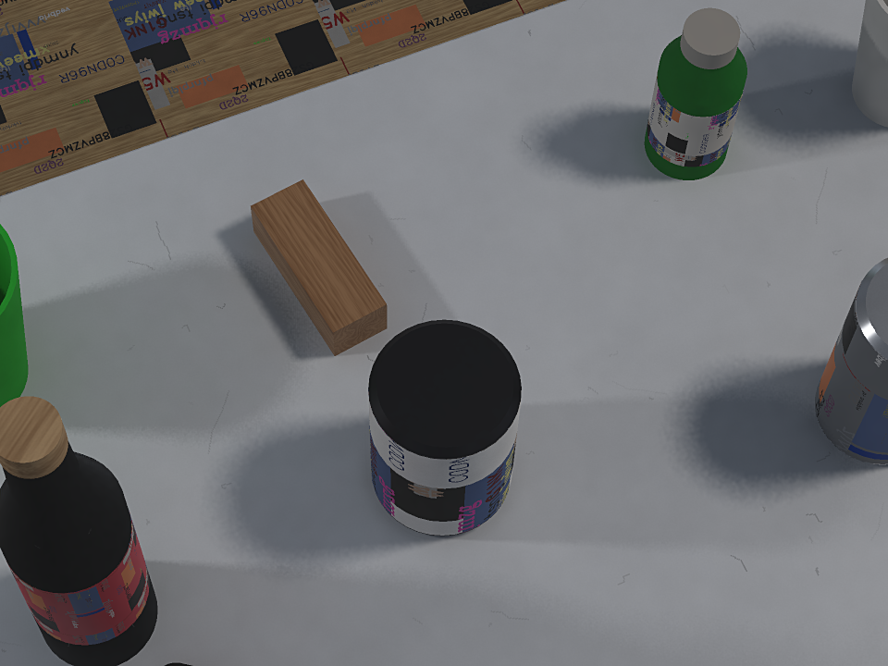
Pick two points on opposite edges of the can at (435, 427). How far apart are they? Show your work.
Real size ≈ 7.1 cm
Endpoints: (370, 427), (517, 427)
Size in pixels = 517 − 370 = 147 px
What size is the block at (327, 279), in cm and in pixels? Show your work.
Real size ≈ 9.5 cm
Endpoints: (273, 195), (366, 339)
Size in pixels = √((366 − 273)² + (339 − 195)²) = 171 px
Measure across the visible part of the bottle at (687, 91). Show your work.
Real size ≈ 4.7 cm
Endpoints: (655, 83), (739, 104)
Size in pixels = √((739 − 655)² + (104 − 83)²) = 87 px
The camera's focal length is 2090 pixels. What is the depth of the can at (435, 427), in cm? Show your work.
Depth = focal length × real size / size in pixels = 2090 × 7.1 / 147 = 100.9 cm
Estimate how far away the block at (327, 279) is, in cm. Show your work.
Depth = focal length × real size / size in pixels = 2090 × 9.5 / 171 = 116.1 cm
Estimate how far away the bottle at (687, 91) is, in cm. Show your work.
Depth = focal length × real size / size in pixels = 2090 × 4.7 / 87 = 112.9 cm
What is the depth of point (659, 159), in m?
1.181
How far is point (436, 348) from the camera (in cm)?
101.5
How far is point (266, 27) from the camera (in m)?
2.296
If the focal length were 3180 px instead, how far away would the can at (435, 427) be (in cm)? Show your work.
Depth = focal length × real size / size in pixels = 3180 × 7.1 / 147 = 153.6 cm
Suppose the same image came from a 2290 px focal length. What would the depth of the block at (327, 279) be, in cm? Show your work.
Depth = focal length × real size / size in pixels = 2290 × 9.5 / 171 = 127.2 cm
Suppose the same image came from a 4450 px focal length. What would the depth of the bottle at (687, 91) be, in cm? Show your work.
Depth = focal length × real size / size in pixels = 4450 × 4.7 / 87 = 240.4 cm
